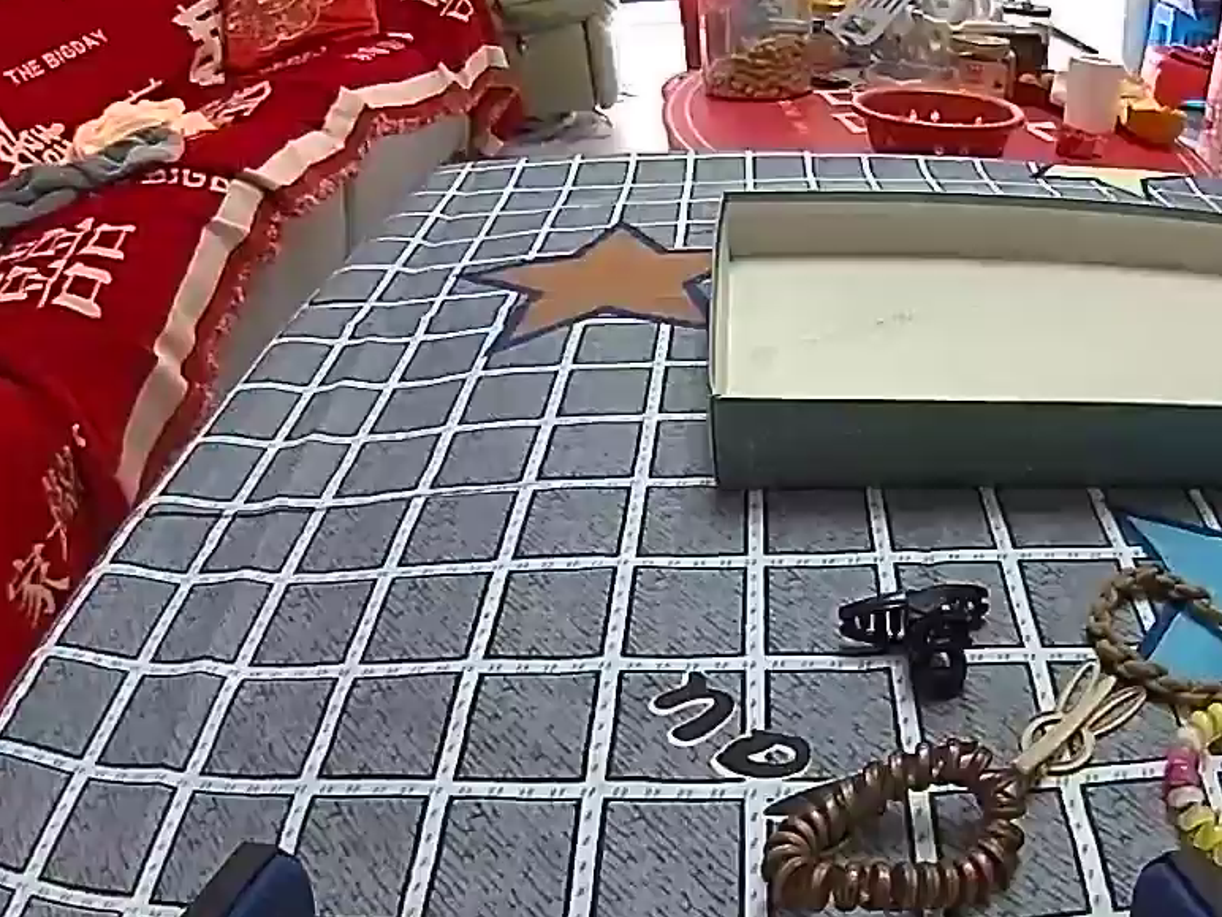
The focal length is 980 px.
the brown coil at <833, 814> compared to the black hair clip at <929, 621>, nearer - The brown coil
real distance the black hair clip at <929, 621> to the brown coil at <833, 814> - 6.7 cm
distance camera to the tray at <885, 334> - 40.4 cm
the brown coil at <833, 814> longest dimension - 5.6 cm
